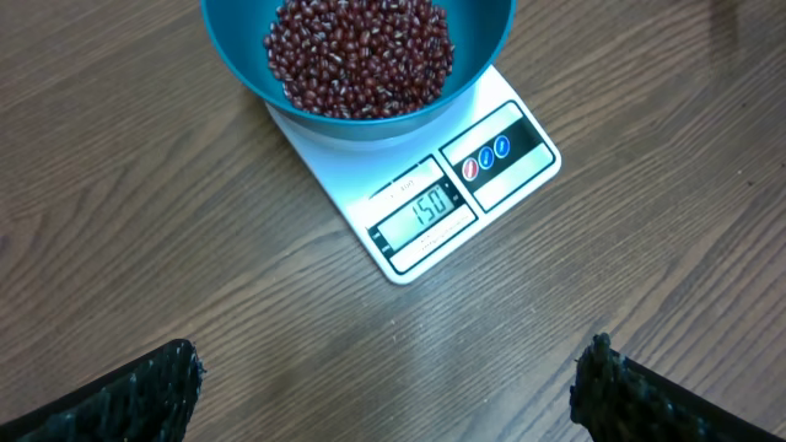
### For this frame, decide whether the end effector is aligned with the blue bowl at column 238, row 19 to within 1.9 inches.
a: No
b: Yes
a

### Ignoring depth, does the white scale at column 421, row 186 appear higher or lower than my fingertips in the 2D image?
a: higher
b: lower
a

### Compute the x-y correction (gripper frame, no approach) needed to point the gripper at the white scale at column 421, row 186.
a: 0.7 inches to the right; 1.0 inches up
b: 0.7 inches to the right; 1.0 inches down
b

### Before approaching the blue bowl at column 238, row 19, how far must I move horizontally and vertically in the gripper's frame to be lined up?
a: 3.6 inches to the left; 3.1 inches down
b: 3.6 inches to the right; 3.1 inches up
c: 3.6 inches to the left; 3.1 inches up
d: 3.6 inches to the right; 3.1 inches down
c

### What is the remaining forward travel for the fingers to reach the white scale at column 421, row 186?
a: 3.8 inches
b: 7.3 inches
b

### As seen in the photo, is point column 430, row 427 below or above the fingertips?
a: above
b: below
b

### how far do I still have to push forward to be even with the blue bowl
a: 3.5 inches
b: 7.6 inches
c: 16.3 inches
b

